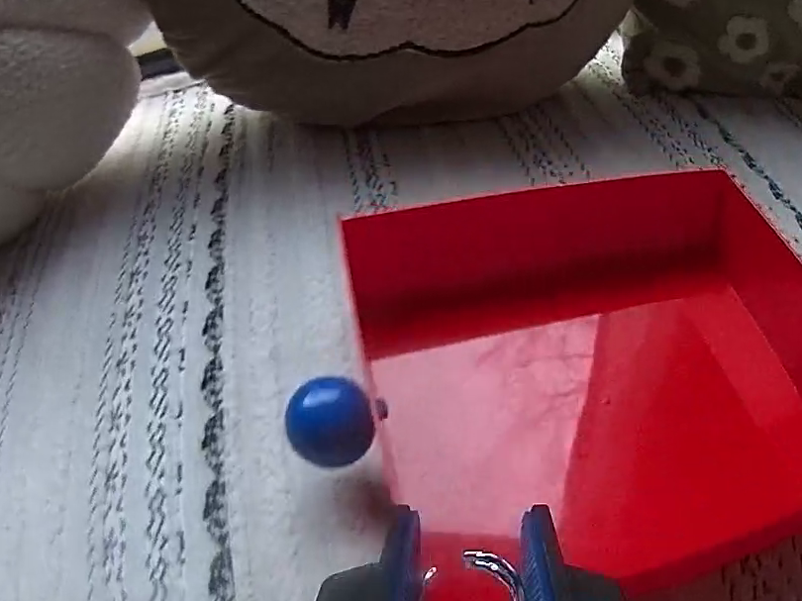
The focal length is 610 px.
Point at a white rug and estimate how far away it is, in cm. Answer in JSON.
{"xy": [2, 481], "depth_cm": 24.2}
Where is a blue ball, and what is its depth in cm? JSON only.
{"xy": [326, 414], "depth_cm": 21.2}
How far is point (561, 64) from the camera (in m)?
0.39
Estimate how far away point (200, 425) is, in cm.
26.2
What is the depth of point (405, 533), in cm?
11.3
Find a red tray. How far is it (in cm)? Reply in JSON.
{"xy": [629, 355], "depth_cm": 28.1}
